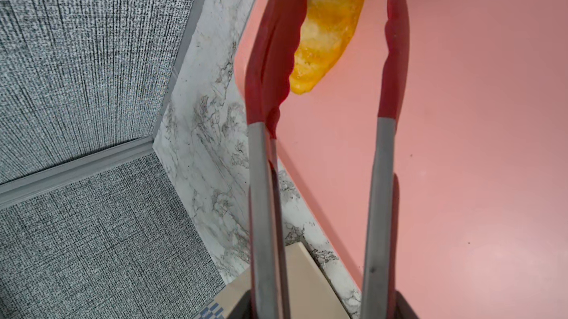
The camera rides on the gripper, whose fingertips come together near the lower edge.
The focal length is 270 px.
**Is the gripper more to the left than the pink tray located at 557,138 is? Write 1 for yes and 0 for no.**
1

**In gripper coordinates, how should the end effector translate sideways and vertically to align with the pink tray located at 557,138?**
Shift 0.121 m to the right and 0.033 m up.

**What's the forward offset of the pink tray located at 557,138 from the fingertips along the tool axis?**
0.062 m from the fingertips.

